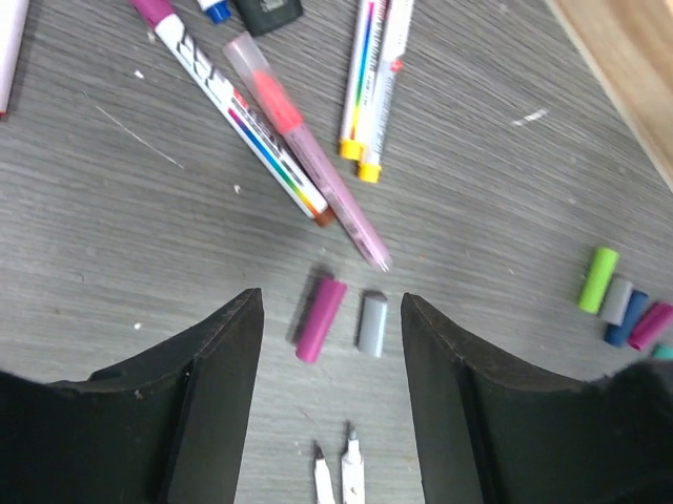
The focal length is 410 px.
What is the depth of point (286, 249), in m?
0.190
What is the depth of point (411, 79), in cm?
19.1
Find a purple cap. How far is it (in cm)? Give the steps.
Pixel: (330, 293)
Endpoints: (304, 360), (335, 281)
Size in pixels = √((335 - 304)² + (360 - 281)²) = 85 px
Real size ≈ 4.0 cm
Distance = focal length × real size / size in pixels = 410 × 4.0 / 85 = 19.3 cm
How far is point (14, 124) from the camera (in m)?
0.144
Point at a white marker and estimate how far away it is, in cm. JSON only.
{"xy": [351, 461], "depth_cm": 22.7}
